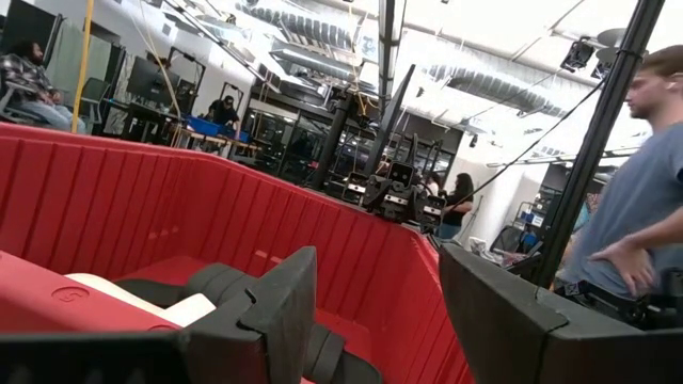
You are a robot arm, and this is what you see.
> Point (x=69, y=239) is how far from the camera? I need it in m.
around 0.379 metres
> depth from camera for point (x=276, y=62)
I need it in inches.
around 250.2 inches
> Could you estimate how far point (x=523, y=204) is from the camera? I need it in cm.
around 554.8 centimetres
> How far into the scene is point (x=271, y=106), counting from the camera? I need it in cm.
around 642.9 centimetres
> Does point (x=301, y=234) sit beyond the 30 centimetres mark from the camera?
yes
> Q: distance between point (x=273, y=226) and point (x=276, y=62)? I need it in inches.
around 250.2 inches
